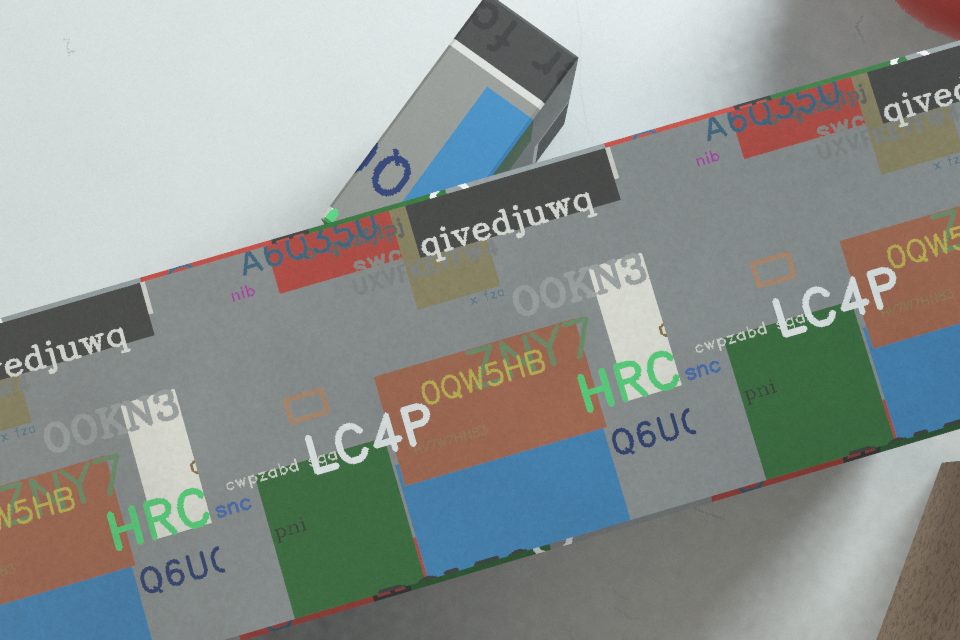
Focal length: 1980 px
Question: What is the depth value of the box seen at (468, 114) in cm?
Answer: 48.7

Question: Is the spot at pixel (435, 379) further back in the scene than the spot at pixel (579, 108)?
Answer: Nope.

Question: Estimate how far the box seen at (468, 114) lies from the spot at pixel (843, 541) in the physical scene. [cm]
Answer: 17.4

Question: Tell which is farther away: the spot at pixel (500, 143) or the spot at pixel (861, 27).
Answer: spot at pixel (861, 27)

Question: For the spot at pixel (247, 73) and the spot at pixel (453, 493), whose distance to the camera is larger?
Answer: spot at pixel (247, 73)

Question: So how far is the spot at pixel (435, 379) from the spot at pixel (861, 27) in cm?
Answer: 34.7

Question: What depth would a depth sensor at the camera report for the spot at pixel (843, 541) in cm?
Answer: 56.4

